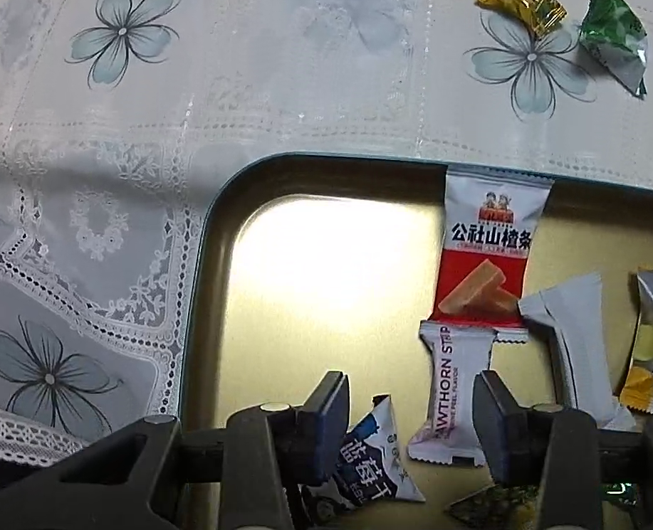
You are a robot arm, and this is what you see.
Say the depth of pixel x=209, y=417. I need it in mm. 230
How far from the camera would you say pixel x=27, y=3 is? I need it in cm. 31.0
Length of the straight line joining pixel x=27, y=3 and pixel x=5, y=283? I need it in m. 0.208
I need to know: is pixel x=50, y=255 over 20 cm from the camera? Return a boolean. true
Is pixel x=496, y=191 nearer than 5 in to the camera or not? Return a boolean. false
